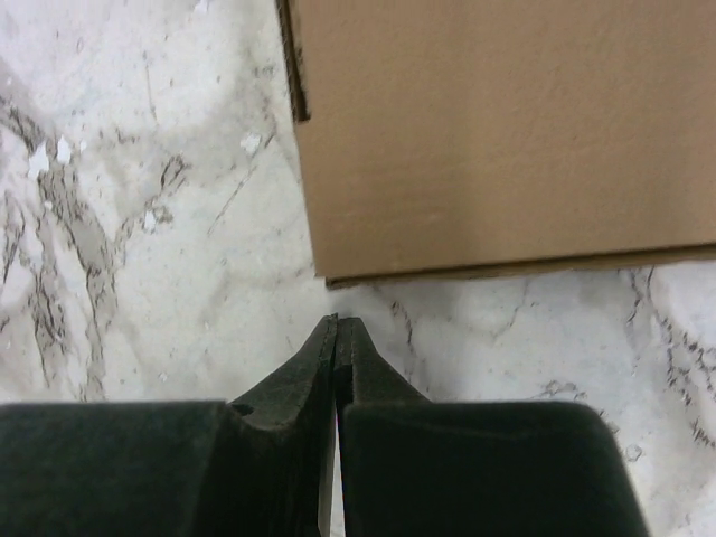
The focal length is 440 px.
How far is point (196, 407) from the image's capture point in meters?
0.03

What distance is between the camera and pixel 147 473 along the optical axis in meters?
0.03

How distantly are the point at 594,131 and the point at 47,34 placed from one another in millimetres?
170

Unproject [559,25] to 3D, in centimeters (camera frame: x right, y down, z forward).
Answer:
(4.5, -5.5, 9.7)

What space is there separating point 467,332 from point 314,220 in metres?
0.07

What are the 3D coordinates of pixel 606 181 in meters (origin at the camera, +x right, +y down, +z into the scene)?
(0.058, -0.021, 0.103)

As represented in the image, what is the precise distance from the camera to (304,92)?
0.352 feet

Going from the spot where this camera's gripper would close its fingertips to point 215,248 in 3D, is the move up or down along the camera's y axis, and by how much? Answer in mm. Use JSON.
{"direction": "up", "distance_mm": 26}

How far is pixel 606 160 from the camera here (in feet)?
0.33

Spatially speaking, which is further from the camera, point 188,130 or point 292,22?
point 188,130

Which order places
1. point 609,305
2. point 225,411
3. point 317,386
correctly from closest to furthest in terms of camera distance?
point 225,411
point 317,386
point 609,305

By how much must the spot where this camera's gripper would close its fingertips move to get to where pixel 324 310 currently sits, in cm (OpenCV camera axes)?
(-0.5, -0.4, 0.4)

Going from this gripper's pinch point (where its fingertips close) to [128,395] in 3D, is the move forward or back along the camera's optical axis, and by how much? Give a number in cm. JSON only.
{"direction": "forward", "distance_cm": 2.0}

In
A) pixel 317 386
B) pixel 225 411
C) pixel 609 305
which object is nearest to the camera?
pixel 225 411

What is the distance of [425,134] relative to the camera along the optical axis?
0.10m

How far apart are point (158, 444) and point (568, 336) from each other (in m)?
0.14

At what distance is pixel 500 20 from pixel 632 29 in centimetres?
2.9

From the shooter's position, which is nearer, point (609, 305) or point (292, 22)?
point (292, 22)

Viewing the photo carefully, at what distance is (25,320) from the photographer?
0.17 m

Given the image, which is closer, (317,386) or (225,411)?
(225,411)

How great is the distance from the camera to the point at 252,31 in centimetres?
13.7

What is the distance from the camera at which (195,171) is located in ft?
0.49

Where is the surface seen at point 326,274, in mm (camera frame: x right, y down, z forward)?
(-9, 1, 116)

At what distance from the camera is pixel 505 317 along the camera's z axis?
0.479 ft

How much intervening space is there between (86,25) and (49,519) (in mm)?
164

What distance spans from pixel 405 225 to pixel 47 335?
14.9 cm

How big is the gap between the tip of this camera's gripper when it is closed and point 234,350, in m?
0.04
